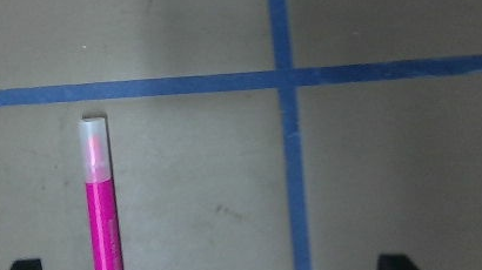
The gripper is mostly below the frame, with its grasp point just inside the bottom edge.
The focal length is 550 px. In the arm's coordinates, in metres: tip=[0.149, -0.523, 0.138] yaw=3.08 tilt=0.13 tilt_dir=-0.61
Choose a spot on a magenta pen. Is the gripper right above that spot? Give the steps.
Magenta pen: pixel (94, 141)
Where the gripper would land: (217, 159)
Gap right in the image ≈ -0.070 m
Gap up in the image ≈ 0.013 m
Image right, in the arm's axes = (cos(yaw), sin(yaw)) = (cos(3.08), sin(3.08)) = (-0.998, 0.062)
Image up, in the arm's axes = (-sin(yaw), cos(yaw)) = (-0.062, -0.998)
Move = gap right * image right + gap up * image up = -0.070 * (-0.998, 0.062) + 0.013 * (-0.062, -0.998) = (0.069, -0.017) m
New position = tip + move = (0.149, -0.523) + (0.069, -0.017) = (0.218, -0.540) m
Distance to move = sqrt(0.069^2 + (-0.017)^2) = 0.071 m
Lined up (within 0.02 m)? 0.071 >= 0.02, so no
